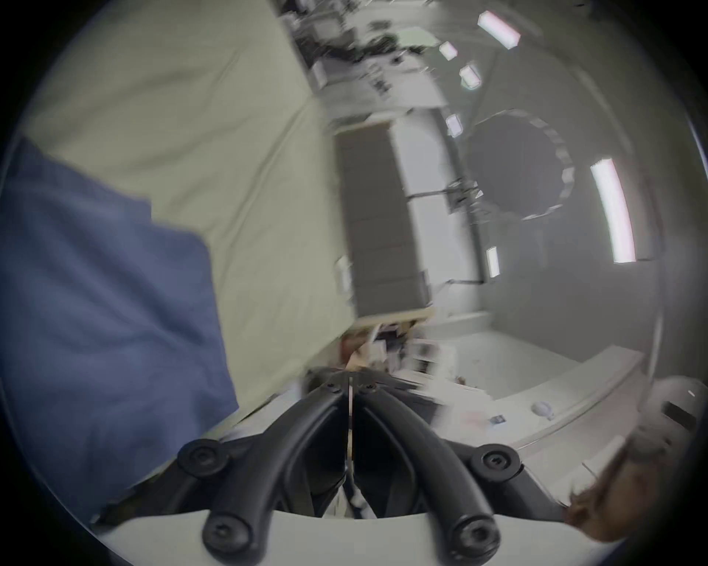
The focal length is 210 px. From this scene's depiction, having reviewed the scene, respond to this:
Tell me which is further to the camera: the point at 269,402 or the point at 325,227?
the point at 325,227

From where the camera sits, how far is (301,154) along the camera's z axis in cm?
53.0

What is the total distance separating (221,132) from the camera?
7.69 inches

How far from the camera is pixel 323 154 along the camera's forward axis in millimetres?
807

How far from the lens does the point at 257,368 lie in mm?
249

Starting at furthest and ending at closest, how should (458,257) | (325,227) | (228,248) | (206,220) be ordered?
(458,257) → (325,227) → (228,248) → (206,220)

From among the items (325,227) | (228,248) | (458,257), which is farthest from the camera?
(458,257)

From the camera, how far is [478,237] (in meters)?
5.993

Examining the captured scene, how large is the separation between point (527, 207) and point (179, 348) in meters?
1.723

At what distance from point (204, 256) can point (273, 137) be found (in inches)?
12.99

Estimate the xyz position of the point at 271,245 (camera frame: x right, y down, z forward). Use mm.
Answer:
(-142, -67, 340)

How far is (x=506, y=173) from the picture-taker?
1.067 metres

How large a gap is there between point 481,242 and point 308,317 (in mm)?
7110

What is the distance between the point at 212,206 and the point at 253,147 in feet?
0.541

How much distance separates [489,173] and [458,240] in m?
5.574

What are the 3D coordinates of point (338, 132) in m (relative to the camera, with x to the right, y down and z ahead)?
(-0.096, -0.947, 1.084)

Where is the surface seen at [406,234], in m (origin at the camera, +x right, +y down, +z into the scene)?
(0.263, -0.246, 1.004)

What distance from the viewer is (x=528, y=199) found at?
1.032 meters

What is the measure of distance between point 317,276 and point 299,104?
23.55 inches

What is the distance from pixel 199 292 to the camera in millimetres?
172

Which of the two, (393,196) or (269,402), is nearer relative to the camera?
(269,402)

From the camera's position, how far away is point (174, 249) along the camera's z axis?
0.469 ft

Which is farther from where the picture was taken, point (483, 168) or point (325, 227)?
point (483, 168)
